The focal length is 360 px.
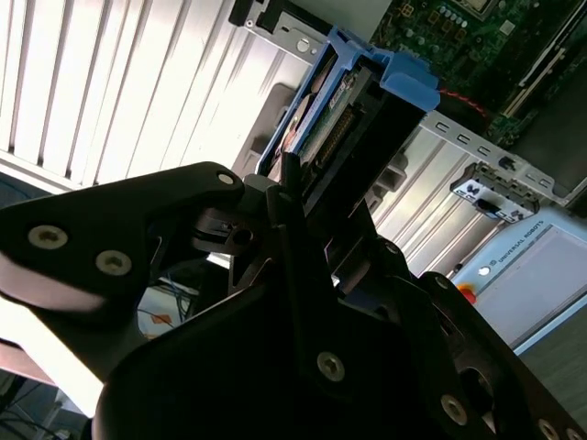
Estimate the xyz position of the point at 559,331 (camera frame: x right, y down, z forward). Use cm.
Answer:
(137.9, 58.8, 185.8)

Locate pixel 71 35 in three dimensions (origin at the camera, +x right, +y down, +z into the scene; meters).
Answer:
(-0.263, -0.217, 0.427)

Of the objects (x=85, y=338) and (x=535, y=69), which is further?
(x=535, y=69)

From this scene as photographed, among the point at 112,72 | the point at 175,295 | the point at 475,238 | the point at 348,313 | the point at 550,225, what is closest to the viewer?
the point at 348,313

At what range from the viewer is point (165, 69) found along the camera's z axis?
444 millimetres

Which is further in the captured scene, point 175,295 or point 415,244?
point 175,295

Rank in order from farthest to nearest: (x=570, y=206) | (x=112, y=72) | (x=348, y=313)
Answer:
1. (x=112, y=72)
2. (x=570, y=206)
3. (x=348, y=313)

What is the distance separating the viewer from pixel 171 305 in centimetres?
158.5

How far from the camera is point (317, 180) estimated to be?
0.137 metres

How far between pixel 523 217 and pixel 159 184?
0.403 meters

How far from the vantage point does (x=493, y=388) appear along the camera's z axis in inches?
3.76

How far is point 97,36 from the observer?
426 millimetres

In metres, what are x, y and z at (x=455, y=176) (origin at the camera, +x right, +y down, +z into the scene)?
(0.226, -0.058, 0.503)

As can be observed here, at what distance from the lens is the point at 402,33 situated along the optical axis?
39.6 cm

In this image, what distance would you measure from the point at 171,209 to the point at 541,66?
1.351ft

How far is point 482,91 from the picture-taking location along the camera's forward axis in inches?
16.17

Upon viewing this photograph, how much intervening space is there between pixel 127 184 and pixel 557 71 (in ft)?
1.625

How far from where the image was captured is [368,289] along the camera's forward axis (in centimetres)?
11.5

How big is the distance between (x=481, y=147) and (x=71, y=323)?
0.319 metres

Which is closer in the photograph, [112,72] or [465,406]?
[465,406]

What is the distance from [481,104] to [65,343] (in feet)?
1.493

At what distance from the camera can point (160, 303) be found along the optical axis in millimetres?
1584
